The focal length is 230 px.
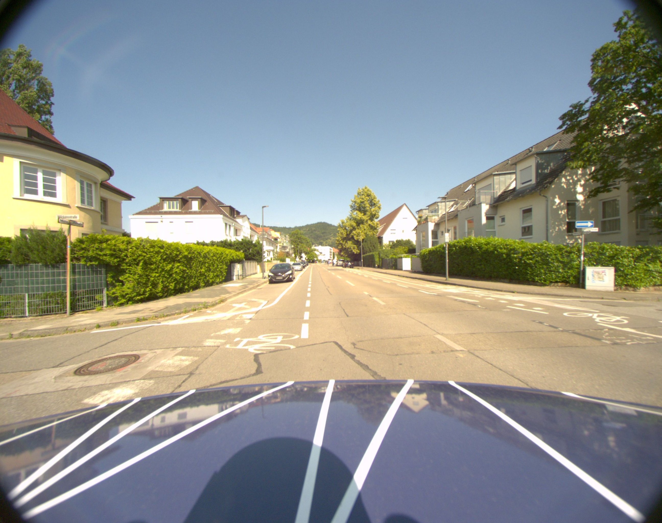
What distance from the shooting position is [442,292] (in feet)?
38.2

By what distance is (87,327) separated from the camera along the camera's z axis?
601 centimetres

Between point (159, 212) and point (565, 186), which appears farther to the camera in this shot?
point (159, 212)

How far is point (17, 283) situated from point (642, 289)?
21725mm

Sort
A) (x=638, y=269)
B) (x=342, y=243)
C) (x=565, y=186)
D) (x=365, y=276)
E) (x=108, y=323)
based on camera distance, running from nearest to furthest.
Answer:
(x=108, y=323), (x=638, y=269), (x=565, y=186), (x=365, y=276), (x=342, y=243)

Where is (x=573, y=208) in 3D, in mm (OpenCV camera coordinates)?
(18311, -4237, 17633)

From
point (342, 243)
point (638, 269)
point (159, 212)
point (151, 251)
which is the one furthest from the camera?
point (342, 243)

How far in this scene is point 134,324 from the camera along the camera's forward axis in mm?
6235

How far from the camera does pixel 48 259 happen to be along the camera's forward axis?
646cm

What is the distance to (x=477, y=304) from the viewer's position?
850 cm

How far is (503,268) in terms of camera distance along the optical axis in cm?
1368

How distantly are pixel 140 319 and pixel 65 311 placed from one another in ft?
7.08

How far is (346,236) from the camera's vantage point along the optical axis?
56.7 meters

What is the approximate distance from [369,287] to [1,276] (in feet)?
44.0

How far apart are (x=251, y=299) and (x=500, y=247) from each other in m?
14.3

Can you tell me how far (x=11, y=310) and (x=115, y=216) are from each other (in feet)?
50.8

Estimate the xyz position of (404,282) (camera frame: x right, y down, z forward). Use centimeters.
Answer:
(547, 135, 1763)

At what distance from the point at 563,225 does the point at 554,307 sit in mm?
12082

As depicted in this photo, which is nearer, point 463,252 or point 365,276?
point 463,252

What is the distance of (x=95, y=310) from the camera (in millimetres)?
7582

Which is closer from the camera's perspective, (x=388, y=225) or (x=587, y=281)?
(x=587, y=281)

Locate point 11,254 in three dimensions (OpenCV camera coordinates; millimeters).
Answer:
(-8496, -251, 6157)

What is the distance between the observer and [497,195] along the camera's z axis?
20.6m
